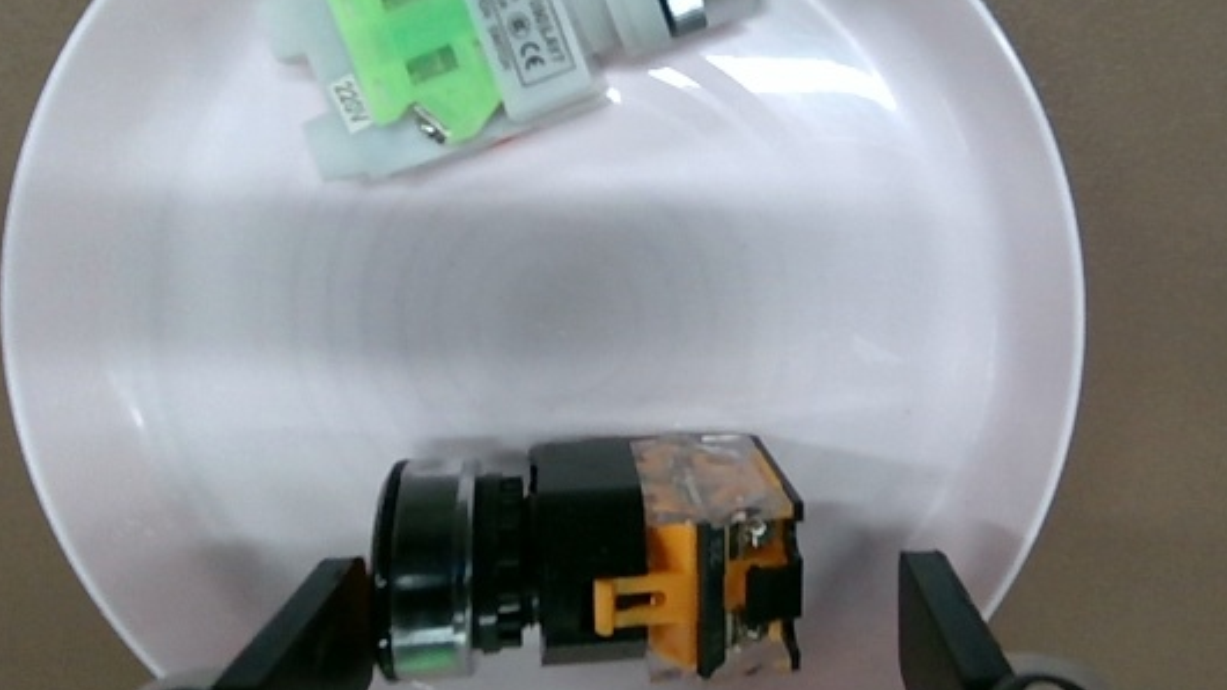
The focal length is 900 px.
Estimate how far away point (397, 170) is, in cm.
14.7
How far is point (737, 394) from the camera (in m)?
0.170
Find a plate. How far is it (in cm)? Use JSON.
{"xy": [804, 241], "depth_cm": 16.6}
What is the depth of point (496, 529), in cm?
14.2
